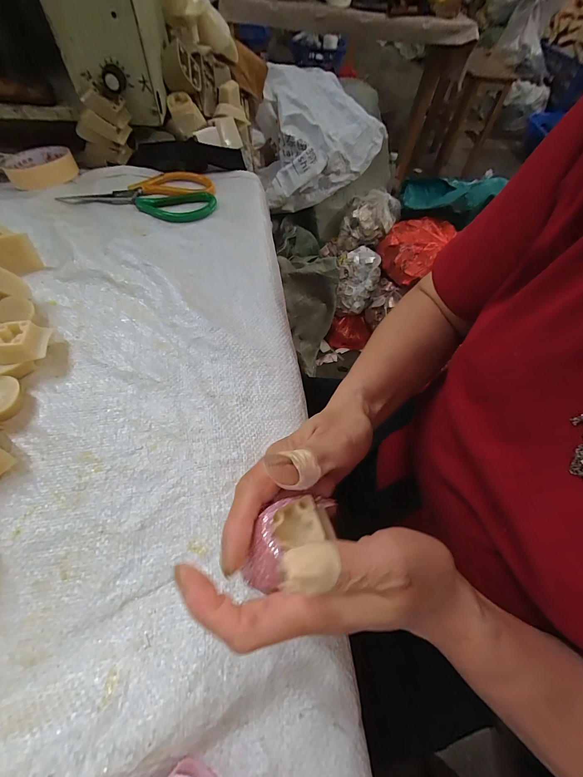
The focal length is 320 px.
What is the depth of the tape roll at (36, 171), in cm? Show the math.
Opposite edges: (6, 177), (74, 158)
Actual size ≈ 9.4 cm
Size in the image = √((74 − 6)² + (177 − 158)²) = 71 px
Depth = focal length × actual size ÷ size in the image = 320 × 9.4 ÷ 71 = 42.4 cm
